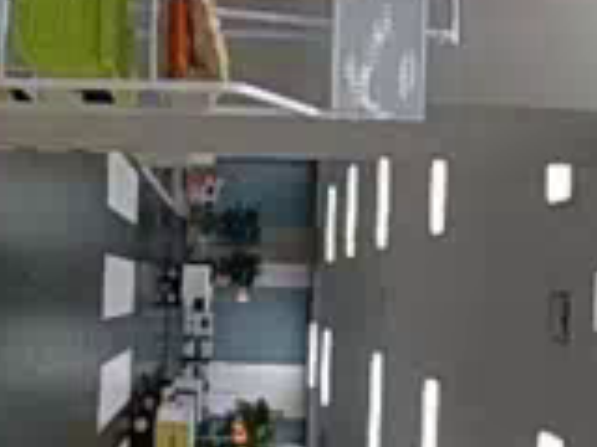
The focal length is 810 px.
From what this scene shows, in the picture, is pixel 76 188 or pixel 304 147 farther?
pixel 76 188

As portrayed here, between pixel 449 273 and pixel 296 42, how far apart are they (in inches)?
170.72

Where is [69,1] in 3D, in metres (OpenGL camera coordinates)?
(-0.415, 0.399, -1.436)

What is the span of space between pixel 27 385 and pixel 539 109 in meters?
3.10

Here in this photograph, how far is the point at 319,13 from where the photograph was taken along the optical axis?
7.091 ft

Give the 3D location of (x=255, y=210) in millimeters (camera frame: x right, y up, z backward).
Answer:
(-614, 169, -11002)

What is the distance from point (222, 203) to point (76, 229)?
5.56 meters

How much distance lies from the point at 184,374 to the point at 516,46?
9141mm

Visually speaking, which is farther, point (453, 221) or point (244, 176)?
point (244, 176)

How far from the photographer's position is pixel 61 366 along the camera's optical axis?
500.1 cm

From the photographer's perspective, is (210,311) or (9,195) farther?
(210,311)

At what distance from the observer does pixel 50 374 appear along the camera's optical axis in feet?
15.40

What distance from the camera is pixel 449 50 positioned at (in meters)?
2.17

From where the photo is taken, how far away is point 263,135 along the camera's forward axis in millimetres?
2545

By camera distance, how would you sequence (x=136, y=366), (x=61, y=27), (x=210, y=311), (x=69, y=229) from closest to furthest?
(x=61, y=27) → (x=69, y=229) → (x=136, y=366) → (x=210, y=311)

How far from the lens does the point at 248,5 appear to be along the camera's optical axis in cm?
215.3

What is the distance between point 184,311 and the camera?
425.47 inches

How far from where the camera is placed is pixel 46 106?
2.20 metres

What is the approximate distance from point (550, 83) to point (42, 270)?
320.0 cm

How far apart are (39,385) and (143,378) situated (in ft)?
16.90

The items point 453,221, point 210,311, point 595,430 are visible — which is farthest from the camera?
point 210,311

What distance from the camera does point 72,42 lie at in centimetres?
143.0

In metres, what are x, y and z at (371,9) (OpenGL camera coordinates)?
(0.142, 0.440, -1.718)
